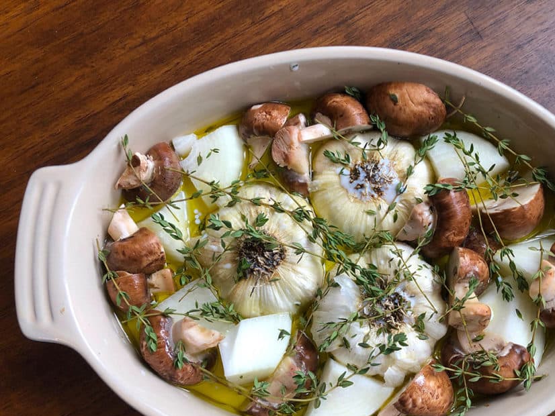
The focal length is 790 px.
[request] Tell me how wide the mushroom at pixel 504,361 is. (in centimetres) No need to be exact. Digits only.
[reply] 4
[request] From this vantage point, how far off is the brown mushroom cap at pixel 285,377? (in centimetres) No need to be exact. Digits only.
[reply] 39
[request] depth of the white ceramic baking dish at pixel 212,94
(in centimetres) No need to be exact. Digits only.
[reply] 40
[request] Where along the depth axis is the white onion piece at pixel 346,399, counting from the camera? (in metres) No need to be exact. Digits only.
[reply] 0.40
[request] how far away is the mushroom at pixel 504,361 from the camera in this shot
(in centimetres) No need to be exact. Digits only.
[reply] 39
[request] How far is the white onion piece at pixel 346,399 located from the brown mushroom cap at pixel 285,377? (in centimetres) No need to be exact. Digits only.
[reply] 3
